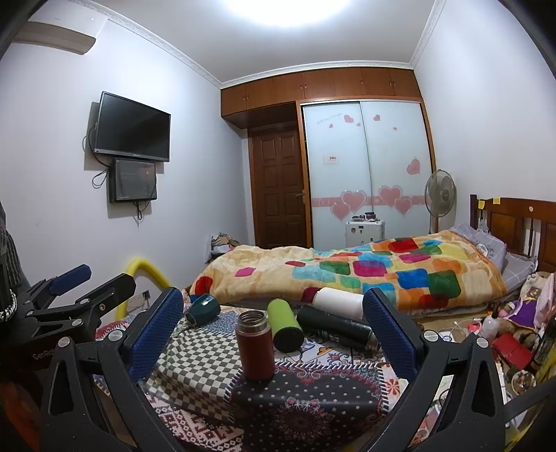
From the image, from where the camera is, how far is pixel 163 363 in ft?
1.108

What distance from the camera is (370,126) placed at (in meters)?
2.003

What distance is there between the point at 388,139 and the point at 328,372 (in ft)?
7.797

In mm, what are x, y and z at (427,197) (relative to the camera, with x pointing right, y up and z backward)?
(1328, 284, -1472)

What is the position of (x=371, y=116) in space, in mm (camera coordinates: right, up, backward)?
(1115, 1276, -1970)

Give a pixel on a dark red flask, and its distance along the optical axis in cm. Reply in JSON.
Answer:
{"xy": [255, 348], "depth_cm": 30.1}

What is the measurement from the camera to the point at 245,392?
0.925ft

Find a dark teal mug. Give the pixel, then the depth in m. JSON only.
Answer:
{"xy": [203, 308], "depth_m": 0.532}

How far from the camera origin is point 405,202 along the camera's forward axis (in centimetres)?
200.0

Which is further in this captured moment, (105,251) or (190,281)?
(190,281)

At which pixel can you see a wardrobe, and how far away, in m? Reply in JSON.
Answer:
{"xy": [365, 174], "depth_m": 2.119}

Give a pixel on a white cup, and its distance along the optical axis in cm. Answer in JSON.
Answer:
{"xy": [339, 301], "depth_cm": 46.8}

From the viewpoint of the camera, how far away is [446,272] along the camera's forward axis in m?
0.711

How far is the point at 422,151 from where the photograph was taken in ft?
6.050

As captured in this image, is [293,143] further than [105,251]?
Yes

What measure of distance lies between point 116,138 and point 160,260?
99.2 cm

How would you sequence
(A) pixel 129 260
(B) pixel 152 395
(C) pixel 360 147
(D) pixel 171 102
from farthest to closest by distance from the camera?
(C) pixel 360 147 > (D) pixel 171 102 > (A) pixel 129 260 > (B) pixel 152 395

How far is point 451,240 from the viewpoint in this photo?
0.955 meters

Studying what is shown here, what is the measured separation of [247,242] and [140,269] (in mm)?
1989

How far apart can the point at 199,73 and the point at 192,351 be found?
2.699 m

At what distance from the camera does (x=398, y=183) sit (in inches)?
78.91

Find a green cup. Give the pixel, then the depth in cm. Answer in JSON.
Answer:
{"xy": [284, 325], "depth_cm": 40.0}

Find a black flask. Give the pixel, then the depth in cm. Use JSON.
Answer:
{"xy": [335, 327], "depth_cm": 39.7}
